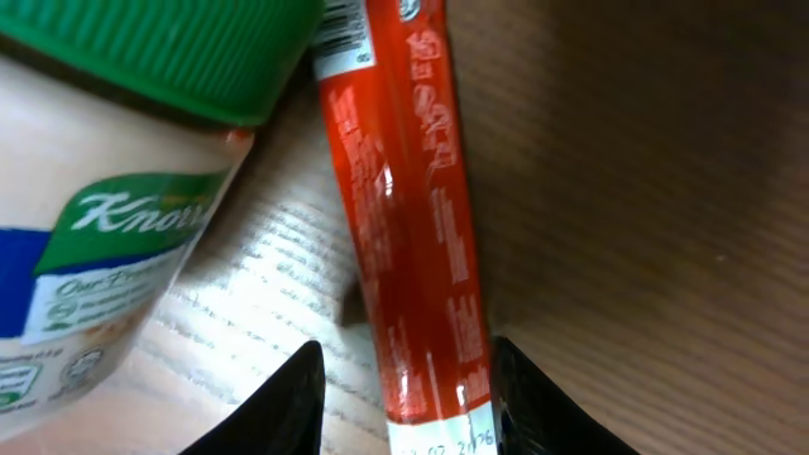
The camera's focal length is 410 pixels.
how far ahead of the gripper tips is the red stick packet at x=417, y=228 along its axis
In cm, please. About 1.2 centimetres
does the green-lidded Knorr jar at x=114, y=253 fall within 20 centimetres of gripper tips Yep
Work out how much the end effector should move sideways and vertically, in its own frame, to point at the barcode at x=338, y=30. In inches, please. 0.5 inches left and 2.9 inches up
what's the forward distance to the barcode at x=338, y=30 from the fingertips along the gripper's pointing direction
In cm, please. About 2.3 centimetres
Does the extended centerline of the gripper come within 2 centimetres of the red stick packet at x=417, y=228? Nope
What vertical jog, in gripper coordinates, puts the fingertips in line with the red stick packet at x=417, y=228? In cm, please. 3.2 centimetres up
